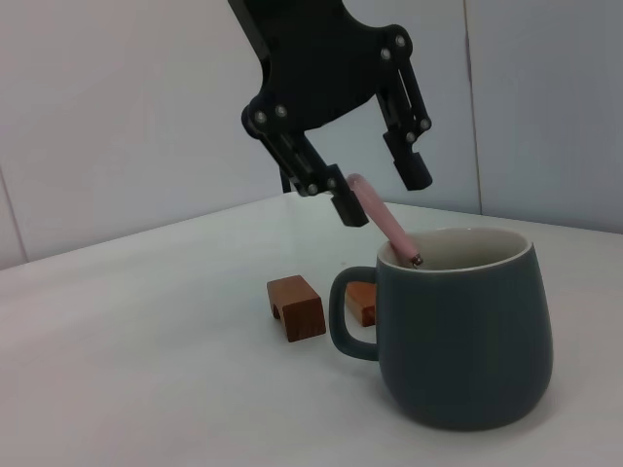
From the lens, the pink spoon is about 12.7 inches away.
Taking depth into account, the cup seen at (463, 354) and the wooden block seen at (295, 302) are 6.6 inches apart.
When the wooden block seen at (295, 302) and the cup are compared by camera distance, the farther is the wooden block.
